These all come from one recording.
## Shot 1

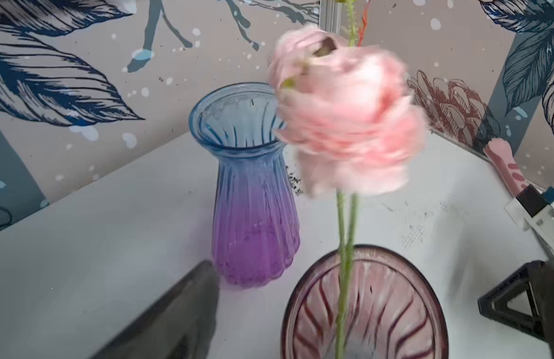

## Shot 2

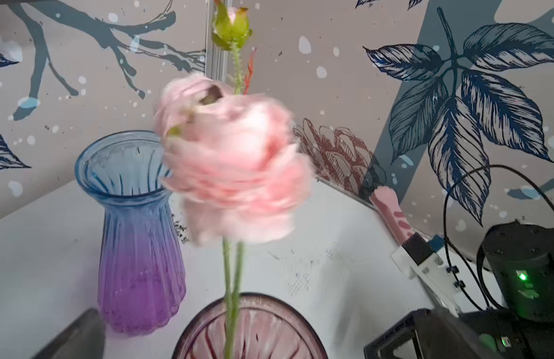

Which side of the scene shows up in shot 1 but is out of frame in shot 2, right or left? left
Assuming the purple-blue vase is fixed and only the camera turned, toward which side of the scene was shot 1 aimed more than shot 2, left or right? left
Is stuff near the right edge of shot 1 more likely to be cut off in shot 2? no
